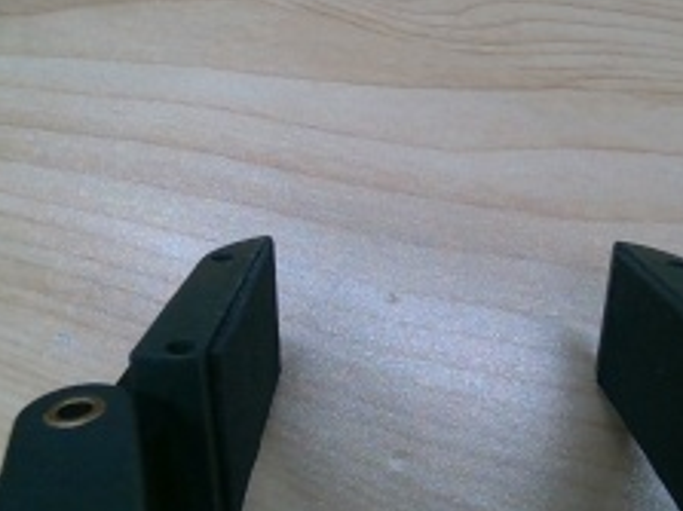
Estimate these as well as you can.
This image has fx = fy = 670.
pixel column 44, row 341 camera distance	0.113 m.
pixel column 586, row 212 camera depth	0.119 m.
distance camera to pixel column 405, row 237	0.119 m.
pixel column 531, row 96-pixel column 601, row 286 closer to camera	Pixel column 601, row 286.
point-to-point distance pixel column 44, row 341–pixel column 120, row 188	0.032 m.
3D dist pixel column 405, row 237 to pixel column 580, row 87	0.052 m.
